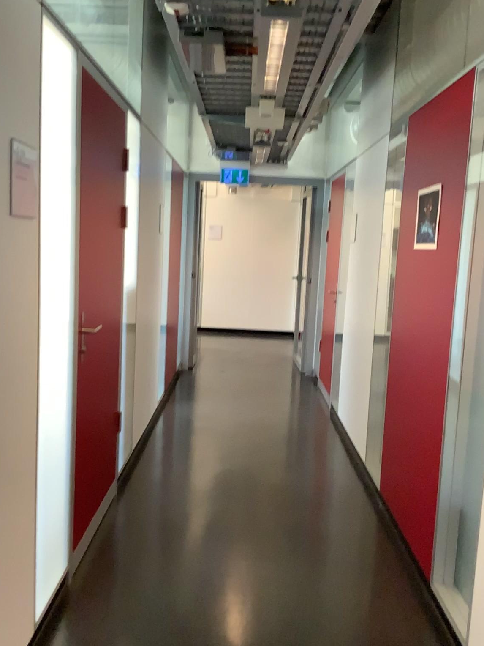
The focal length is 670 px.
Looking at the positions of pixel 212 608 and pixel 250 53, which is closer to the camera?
pixel 212 608

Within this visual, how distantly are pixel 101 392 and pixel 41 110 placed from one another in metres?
1.59

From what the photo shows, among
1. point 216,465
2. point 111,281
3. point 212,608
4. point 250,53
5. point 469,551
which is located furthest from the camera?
point 216,465

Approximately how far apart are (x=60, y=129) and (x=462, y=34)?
2.73 metres

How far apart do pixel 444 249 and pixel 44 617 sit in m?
2.17

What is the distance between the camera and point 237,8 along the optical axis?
246 centimetres

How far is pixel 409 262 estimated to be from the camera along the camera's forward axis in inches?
135

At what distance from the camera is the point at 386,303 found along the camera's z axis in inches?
153

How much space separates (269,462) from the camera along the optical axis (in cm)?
448

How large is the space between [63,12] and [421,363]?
269 centimetres

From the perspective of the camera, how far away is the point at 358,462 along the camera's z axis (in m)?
4.56

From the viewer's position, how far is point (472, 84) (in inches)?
109

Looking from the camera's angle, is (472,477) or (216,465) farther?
(216,465)

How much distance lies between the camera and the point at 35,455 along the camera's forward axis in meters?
2.27

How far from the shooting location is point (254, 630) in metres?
2.54

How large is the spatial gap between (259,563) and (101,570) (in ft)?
2.33

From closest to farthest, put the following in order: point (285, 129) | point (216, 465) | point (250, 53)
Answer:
point (250, 53)
point (216, 465)
point (285, 129)

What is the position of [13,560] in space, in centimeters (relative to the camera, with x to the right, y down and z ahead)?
(-71, 74, 208)

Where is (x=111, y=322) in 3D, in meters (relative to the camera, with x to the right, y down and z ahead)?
(-0.66, 0.00, 3.39)

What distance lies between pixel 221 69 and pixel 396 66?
1.46 metres

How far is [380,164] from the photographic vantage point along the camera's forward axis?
4490mm

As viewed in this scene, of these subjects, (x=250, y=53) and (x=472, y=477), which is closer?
(x=472, y=477)

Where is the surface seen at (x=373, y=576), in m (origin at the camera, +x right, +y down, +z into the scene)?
(0.60, 1.14, 3.03)
